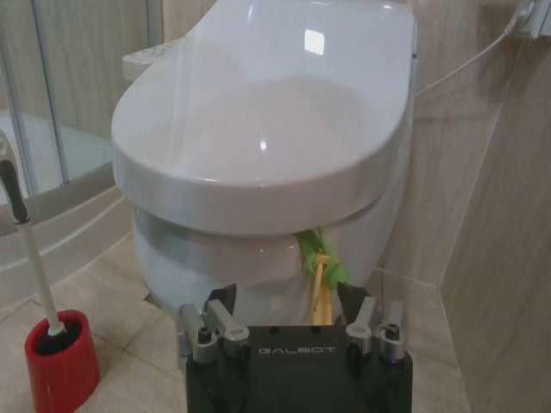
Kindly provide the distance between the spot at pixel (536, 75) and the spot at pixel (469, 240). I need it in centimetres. 29.8 cm
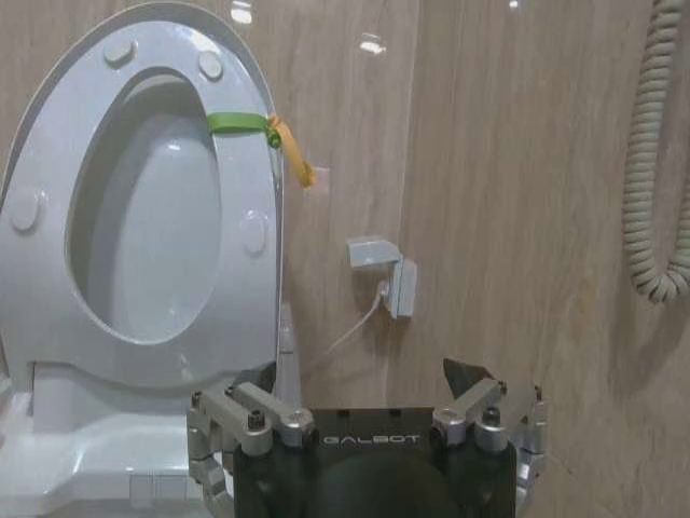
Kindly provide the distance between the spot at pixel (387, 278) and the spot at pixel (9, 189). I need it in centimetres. 63.1 cm
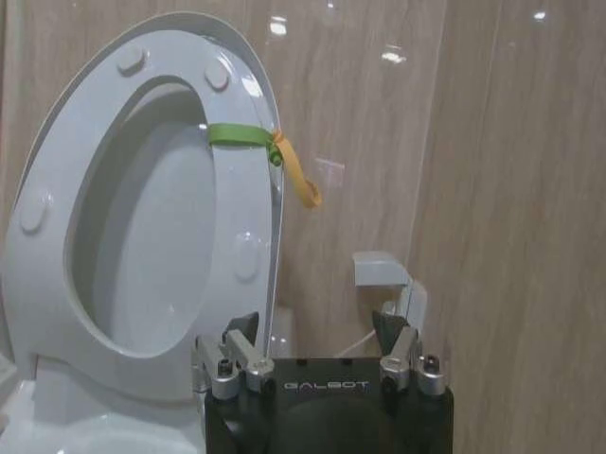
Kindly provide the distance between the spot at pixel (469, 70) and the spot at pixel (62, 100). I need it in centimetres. 66.9 cm
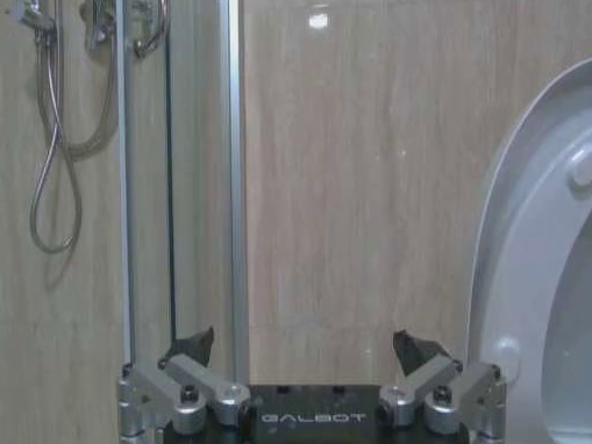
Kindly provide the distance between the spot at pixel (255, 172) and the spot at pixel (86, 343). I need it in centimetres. 54.1 cm
